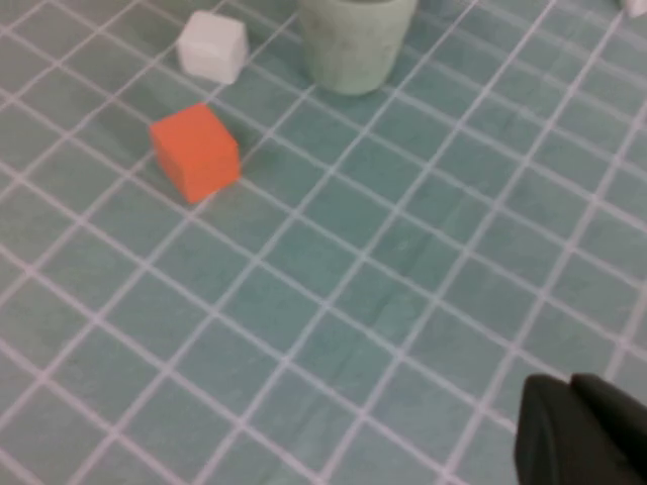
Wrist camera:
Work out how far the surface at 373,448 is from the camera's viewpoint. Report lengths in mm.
312mm
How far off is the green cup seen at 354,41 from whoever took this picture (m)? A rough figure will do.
0.36m
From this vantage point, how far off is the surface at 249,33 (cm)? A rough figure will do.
44cm
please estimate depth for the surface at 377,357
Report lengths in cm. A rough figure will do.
33cm
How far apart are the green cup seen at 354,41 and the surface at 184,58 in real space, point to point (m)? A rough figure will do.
0.12m
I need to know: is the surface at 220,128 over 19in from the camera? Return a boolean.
false
